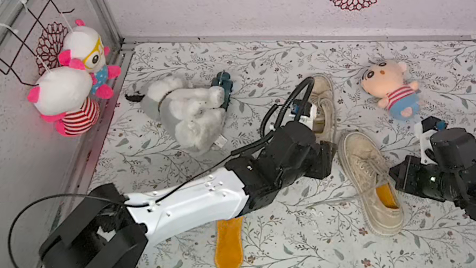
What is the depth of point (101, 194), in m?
0.462
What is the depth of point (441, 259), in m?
0.834
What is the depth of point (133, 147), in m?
1.004
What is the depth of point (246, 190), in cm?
58.8
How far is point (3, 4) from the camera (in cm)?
78.3
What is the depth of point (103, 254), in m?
0.430
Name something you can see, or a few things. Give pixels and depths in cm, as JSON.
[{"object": "white plush red striped", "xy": [60, 96], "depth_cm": 86.7}, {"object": "doll plush striped shirt", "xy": [385, 80], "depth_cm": 104.8}, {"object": "white plush yellow glasses", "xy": [83, 49], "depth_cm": 95.1}, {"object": "teal handheld device", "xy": [223, 79], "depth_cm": 102.1}]
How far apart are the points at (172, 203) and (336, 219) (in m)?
0.484
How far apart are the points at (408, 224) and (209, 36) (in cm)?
79.9
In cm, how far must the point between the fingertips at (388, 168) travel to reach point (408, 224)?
16.8
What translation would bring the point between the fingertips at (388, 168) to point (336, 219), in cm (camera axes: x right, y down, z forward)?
-9.6, 13.1, 7.7
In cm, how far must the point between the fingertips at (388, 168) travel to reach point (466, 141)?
23.7
